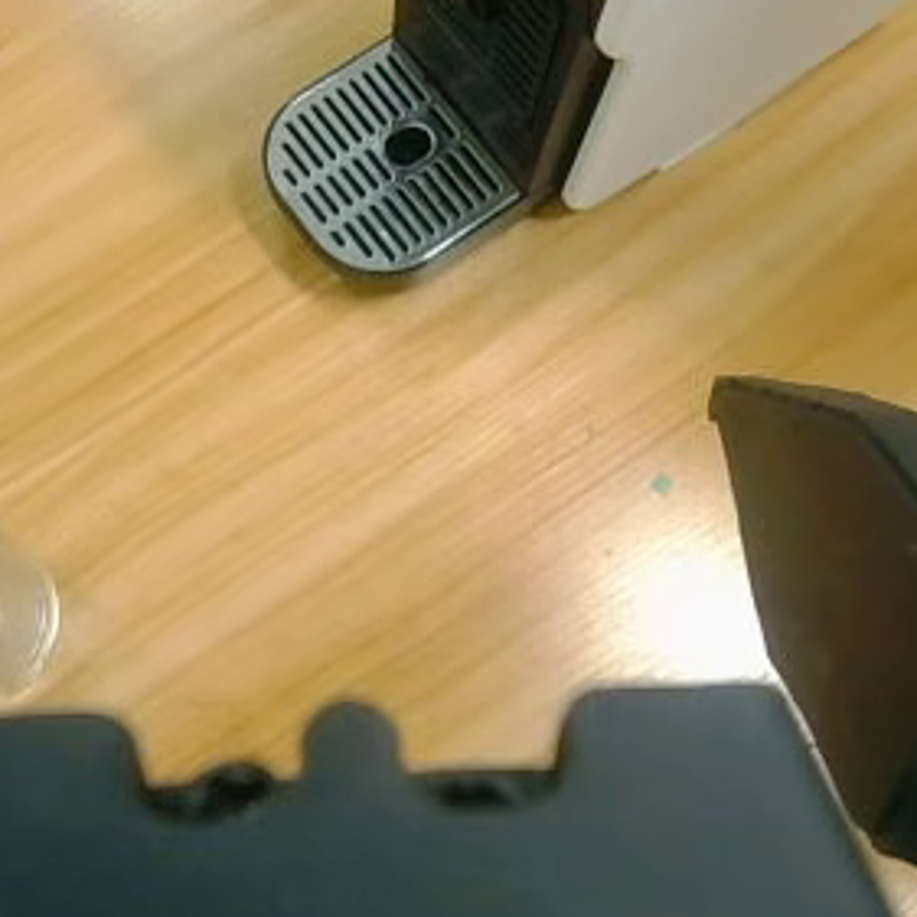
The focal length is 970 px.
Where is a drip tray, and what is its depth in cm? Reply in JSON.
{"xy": [376, 164], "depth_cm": 36.0}
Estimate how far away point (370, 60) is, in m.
0.37
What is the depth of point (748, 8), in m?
0.30
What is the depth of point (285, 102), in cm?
36.3
